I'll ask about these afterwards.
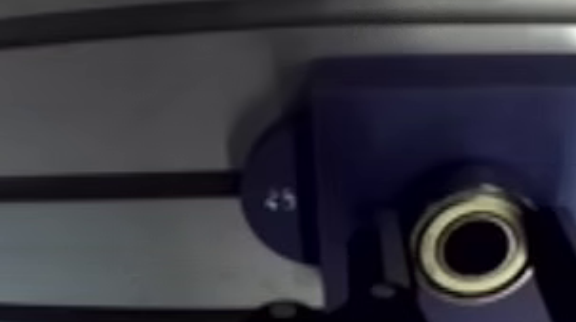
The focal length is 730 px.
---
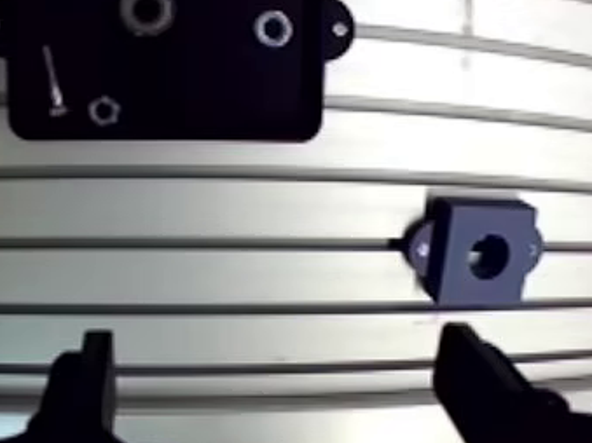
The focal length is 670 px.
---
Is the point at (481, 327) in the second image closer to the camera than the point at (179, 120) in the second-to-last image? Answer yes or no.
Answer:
No.
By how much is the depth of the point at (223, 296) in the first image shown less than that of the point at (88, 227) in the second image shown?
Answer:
21 centimeters.
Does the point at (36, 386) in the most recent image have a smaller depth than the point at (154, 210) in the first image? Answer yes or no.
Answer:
No.
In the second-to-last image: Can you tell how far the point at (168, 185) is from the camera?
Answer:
22 centimeters.
